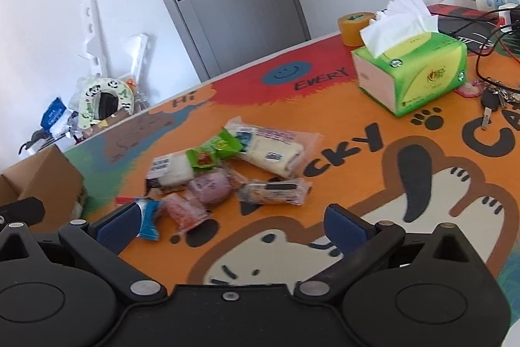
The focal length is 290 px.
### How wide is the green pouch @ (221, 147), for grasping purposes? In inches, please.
Just about 1.0in.

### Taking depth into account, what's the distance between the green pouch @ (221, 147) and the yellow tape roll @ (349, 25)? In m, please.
That's roughly 0.363m.

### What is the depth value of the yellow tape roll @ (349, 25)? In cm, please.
The camera is 48.3cm from the yellow tape roll @ (349, 25).

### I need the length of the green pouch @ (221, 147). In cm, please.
Around 5.9cm long.

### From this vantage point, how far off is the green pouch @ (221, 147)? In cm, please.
It's 31.7cm away.

